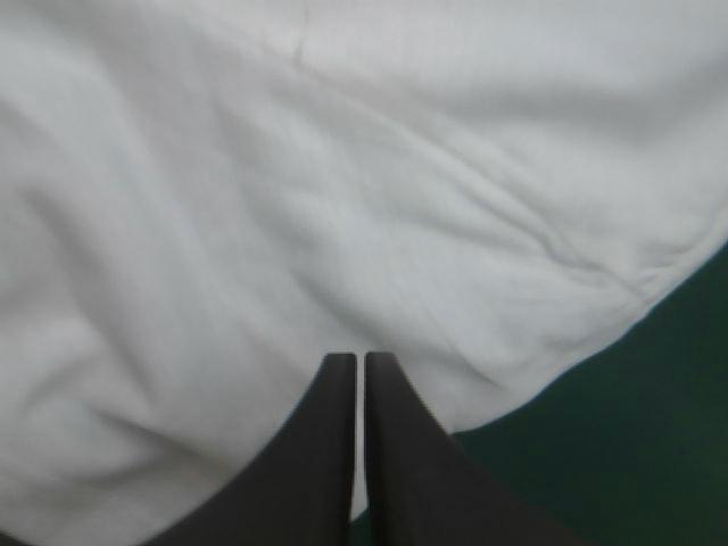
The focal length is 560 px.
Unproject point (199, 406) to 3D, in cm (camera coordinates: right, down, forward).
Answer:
(-4.2, 4.3, 15.0)

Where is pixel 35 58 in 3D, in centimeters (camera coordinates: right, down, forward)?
(-7.4, -4.2, 12.9)

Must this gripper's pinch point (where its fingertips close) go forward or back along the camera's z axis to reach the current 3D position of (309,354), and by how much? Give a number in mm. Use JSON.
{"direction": "forward", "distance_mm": 39}

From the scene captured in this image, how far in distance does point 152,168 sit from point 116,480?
0.084 metres

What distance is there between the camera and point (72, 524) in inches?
6.08

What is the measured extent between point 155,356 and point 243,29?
0.085 m

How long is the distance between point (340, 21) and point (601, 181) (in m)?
0.078

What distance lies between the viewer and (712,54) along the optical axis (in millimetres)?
145

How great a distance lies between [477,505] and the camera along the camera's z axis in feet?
0.216

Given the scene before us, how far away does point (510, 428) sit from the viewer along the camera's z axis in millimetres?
167

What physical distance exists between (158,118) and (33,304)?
0.186ft

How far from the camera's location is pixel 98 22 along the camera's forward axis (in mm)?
129

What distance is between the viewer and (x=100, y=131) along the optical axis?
0.135m

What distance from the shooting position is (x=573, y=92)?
0.142 meters

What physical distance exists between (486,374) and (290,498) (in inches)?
4.08

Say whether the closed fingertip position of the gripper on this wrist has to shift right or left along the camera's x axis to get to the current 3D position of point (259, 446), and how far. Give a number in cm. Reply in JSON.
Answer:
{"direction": "left", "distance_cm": 3.0}

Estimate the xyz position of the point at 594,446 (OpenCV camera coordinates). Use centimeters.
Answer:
(6.9, 5.9, 16.7)

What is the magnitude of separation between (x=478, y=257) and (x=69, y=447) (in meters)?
0.119

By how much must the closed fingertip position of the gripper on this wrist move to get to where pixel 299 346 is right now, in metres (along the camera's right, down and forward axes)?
(-0.018, -0.003, 0.038)

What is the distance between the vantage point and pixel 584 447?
16.8cm

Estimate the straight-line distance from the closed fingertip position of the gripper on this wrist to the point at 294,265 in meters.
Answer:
0.045

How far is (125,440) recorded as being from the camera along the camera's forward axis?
5.88 inches
